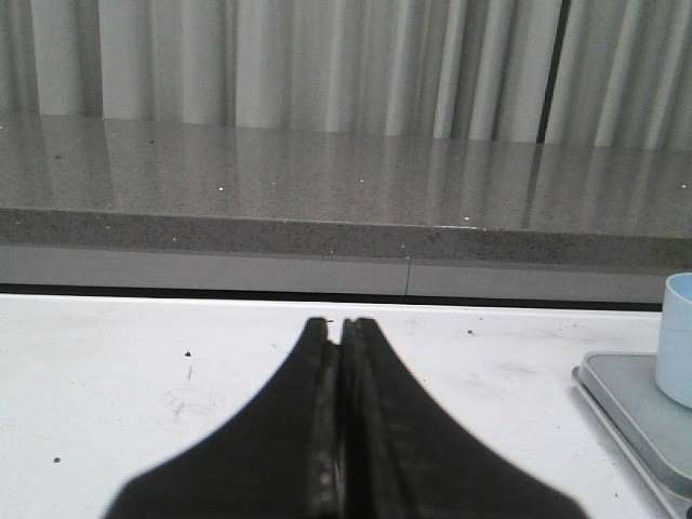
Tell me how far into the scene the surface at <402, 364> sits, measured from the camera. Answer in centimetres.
9.9cm

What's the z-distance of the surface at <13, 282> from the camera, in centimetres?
58.1cm

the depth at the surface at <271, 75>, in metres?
1.111m

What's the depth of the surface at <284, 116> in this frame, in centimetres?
116.2cm

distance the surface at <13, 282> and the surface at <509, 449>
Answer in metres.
0.528m

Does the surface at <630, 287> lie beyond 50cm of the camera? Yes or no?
yes

